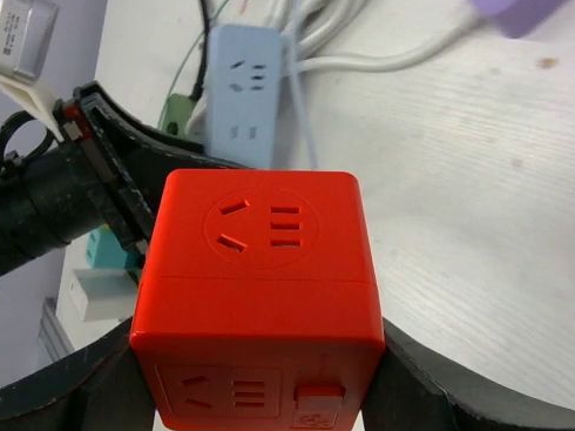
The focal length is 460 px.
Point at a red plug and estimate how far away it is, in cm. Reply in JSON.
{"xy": [258, 337], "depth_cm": 10.3}
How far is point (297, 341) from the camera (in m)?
0.104
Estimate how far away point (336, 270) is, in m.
0.113
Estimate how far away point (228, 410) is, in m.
0.128
